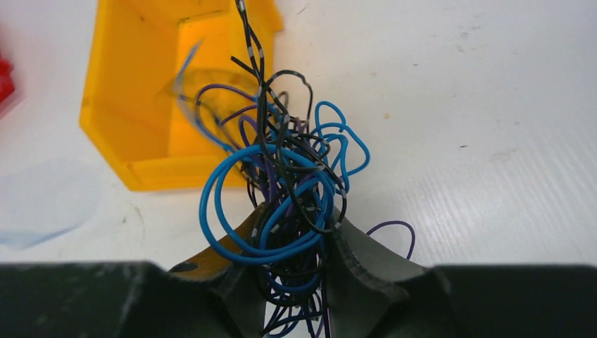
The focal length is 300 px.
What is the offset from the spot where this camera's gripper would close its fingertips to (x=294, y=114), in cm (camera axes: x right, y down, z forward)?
(-0.2, -6.5, 10.0)

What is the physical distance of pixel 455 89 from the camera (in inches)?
8.61

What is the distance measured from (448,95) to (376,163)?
7.2cm

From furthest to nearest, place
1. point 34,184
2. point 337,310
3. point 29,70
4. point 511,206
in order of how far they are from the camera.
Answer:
point 29,70, point 34,184, point 511,206, point 337,310

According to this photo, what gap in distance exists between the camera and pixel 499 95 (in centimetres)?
21.0

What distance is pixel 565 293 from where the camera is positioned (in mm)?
31

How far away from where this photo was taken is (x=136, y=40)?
0.807ft

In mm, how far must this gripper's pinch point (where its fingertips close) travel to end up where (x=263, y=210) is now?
35

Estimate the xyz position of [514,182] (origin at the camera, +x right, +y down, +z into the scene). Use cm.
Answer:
(14.0, 0.7, 19.6)

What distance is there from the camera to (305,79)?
0.253 metres

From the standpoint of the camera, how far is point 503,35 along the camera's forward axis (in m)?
0.217

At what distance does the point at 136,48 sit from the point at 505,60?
0.921 feet

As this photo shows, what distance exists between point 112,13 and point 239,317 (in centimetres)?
25.6

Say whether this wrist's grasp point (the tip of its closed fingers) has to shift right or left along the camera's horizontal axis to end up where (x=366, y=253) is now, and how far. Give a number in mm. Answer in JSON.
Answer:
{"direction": "right", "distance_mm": 20}

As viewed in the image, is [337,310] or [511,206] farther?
[511,206]

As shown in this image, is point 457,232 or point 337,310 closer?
point 337,310

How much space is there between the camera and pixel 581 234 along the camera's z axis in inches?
7.14

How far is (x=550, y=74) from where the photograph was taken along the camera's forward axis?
20.3 centimetres

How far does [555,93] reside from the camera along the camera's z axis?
0.200 m

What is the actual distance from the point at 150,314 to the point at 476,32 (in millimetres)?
268

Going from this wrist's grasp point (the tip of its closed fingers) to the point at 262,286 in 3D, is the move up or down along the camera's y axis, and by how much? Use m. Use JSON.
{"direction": "down", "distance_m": 0.019}

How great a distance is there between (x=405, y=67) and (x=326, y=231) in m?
0.179

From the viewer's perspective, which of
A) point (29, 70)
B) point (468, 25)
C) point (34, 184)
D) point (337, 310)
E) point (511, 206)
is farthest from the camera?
point (29, 70)

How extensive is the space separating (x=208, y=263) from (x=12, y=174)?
38.3cm

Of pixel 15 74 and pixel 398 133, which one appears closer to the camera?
pixel 398 133

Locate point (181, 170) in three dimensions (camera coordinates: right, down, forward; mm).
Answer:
(-85, -1, 220)

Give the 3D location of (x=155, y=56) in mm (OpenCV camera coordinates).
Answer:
(-126, -101, 266)
